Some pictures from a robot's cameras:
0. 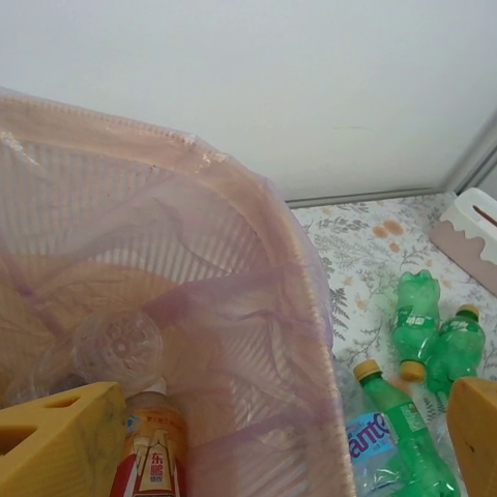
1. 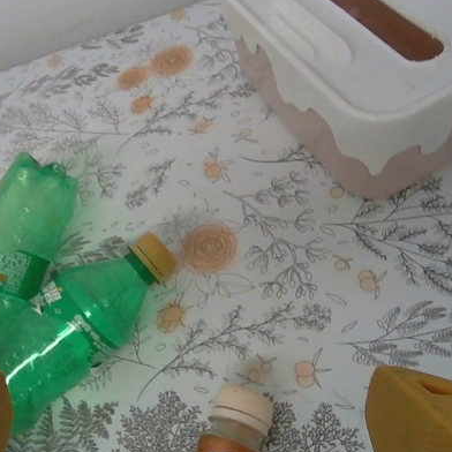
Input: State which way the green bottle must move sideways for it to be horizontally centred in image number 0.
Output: left
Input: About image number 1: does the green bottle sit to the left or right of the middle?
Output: left
